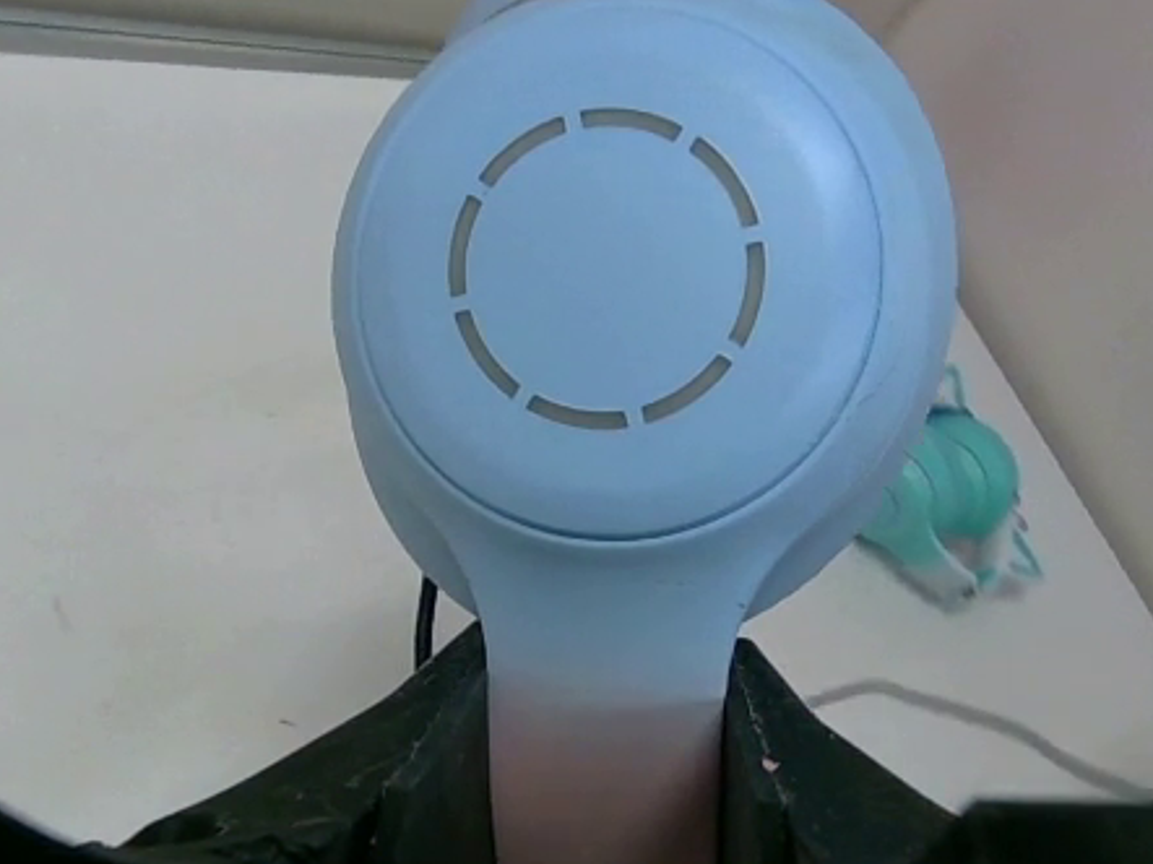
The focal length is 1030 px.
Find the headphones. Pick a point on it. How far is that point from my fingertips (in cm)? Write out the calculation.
Where the fingertips would meet: pixel (611, 652), depth ≈ 14.9 cm
Headphones: pixel (644, 243), depth ≈ 10.5 cm
Ahead = object depth − fingertip depth = 10.5 − 14.9 = -4.4 cm
Right of the fingertips ≈ 0.5 cm
Down from the fingertips ≈ -4.7 cm
Straight-line distance = √(ahead² + right² + down²) = √((-4.4)² + 0.5² + (-4.7)²) = 6.5 cm
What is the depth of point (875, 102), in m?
0.108
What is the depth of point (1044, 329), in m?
0.852
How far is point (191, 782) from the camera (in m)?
0.412
